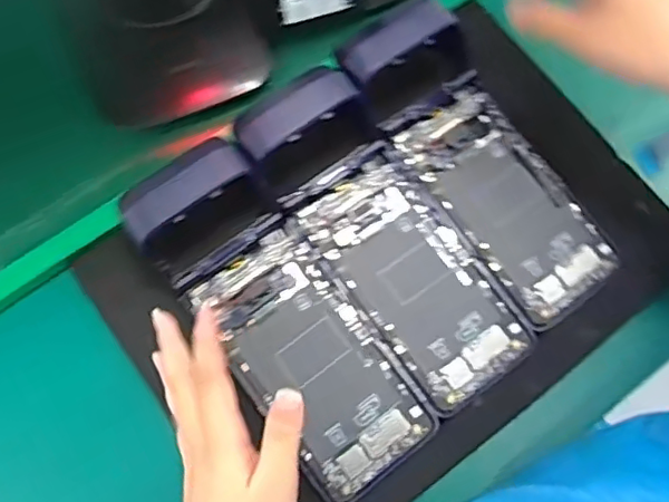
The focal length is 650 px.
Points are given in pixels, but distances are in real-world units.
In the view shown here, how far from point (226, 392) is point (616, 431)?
0.214 metres

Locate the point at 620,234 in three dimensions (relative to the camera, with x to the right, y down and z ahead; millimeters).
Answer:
(197, -11, 434)

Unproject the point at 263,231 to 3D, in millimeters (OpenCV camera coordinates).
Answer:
(-43, -12, 401)

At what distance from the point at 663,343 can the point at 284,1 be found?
0.335 meters

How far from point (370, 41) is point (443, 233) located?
14.1cm

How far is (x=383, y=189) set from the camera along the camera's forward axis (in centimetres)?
41.8

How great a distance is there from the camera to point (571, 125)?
45.4 centimetres

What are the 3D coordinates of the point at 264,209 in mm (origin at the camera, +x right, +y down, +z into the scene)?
(-45, -27, 422)

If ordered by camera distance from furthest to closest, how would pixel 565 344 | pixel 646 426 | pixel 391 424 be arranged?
pixel 565 344
pixel 391 424
pixel 646 426

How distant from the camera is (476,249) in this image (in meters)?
0.410

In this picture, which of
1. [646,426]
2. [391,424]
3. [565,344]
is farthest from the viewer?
[565,344]

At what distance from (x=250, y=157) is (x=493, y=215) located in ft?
0.522

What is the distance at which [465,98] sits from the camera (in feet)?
1.433

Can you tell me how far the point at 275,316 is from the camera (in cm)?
39.5

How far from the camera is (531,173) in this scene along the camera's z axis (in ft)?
1.388

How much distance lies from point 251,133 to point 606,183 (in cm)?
24.7

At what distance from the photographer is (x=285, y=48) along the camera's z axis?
455 mm

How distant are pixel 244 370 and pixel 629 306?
25.6cm

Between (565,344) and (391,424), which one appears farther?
(565,344)

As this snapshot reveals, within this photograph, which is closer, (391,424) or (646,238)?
(391,424)

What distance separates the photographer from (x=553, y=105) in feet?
1.504

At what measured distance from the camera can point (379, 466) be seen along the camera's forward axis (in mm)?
374

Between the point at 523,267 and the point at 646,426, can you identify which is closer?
the point at 646,426
